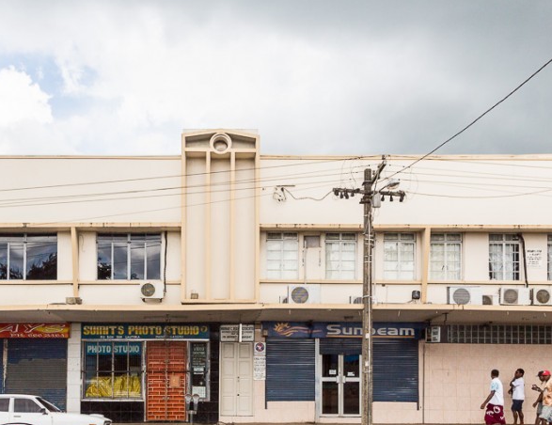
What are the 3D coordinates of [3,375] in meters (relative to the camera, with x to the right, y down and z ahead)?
(-7.39, 4.42, 22.09)

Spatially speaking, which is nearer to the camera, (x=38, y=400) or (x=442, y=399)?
(x=38, y=400)

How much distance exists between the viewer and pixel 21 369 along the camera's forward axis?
22125 millimetres

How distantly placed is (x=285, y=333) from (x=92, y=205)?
20.5 feet

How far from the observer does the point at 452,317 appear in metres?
21.5

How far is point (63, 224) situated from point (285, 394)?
7.50m

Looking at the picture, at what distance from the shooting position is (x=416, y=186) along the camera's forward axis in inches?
874

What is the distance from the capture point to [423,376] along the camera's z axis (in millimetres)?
22266

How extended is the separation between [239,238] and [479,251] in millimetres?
6550

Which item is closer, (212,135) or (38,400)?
(38,400)

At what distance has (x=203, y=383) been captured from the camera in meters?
22.0

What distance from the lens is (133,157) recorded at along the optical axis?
870 inches

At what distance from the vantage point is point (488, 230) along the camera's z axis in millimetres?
22095

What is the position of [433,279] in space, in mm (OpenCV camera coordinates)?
(4299, 1830, 22241)

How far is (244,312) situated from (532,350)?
26.7 feet

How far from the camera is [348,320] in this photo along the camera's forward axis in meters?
22.0

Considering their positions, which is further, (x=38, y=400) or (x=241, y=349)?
(x=241, y=349)

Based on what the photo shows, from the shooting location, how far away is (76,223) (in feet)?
71.4

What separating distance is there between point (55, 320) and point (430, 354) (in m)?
10.2

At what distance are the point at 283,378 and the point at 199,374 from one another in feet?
7.44

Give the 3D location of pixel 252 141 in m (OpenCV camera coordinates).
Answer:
(-0.64, -1.93, 22.17)
